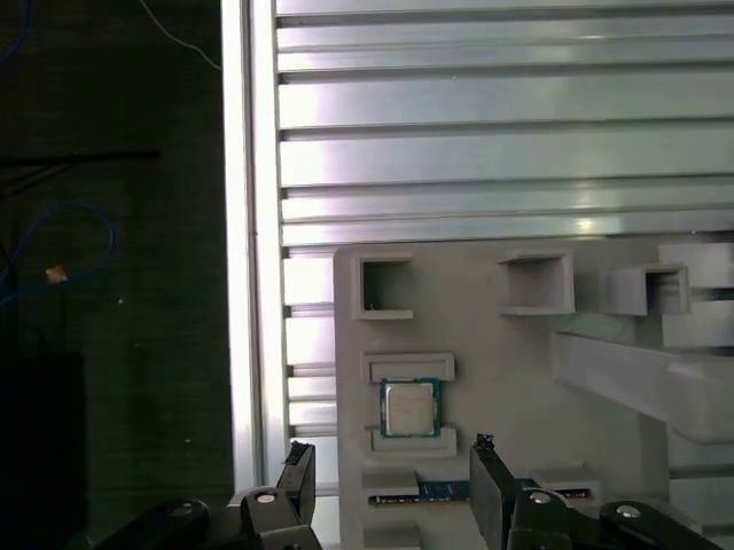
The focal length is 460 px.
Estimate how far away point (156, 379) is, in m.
1.139
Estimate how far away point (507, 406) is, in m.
0.296
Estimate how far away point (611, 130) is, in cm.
31.0
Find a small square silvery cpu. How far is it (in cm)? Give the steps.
Pixel: (408, 401)
Edge pixels: (380, 407), (439, 407)
Size in the image = 439 − 380 = 59 px
True size ≈ 3.7 cm
Depth = focal length × true size ÷ size in the image = 460 × 3.7 ÷ 59 = 28.8 cm
